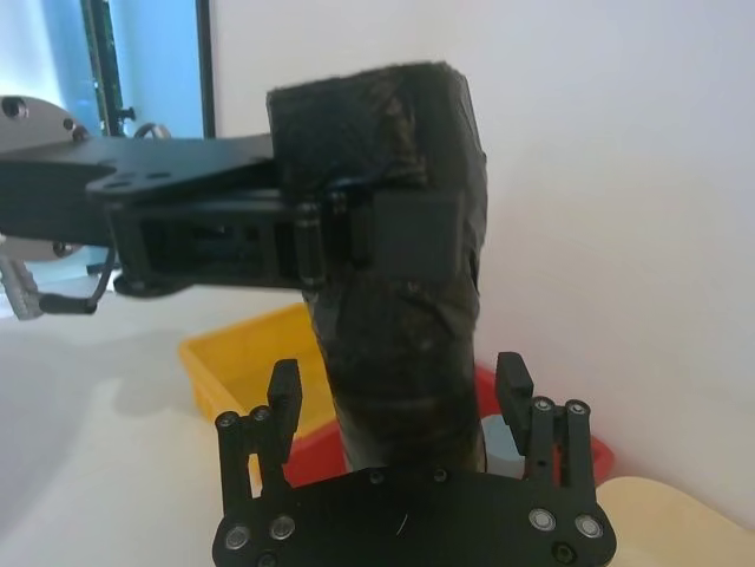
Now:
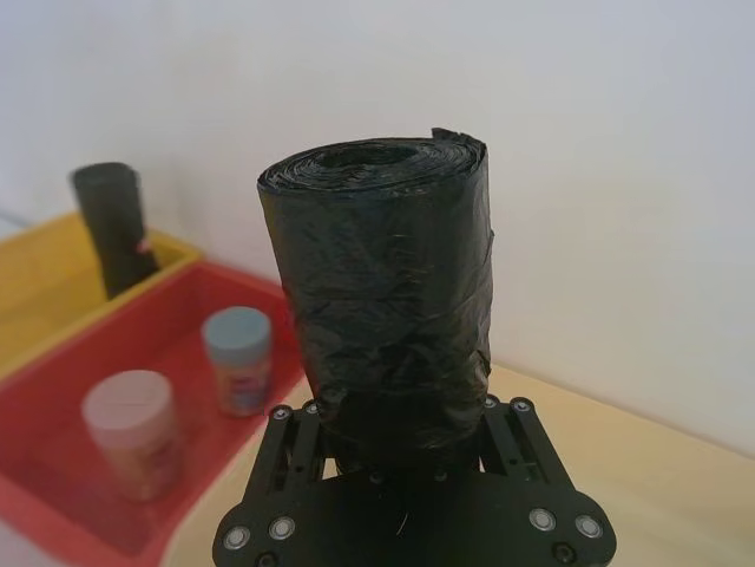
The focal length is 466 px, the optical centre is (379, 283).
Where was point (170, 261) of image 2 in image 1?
hidden
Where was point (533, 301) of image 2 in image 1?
out of view
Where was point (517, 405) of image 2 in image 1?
on the gripper
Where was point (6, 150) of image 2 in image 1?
hidden
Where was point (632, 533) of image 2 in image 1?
out of view
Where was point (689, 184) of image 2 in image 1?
out of view
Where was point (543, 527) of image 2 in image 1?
on the gripper
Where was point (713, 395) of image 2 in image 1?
out of view
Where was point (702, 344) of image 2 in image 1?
out of view
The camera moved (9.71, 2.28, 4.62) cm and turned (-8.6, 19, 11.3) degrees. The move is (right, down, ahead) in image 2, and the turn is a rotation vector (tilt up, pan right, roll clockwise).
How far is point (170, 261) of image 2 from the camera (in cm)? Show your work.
Same point in image 1: hidden, so can't triangulate
Estimated depth ≈ 45.9 cm
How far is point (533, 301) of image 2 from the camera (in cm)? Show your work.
Same point in image 1: out of view, so can't triangulate
Estimated depth ≈ 33.1 cm
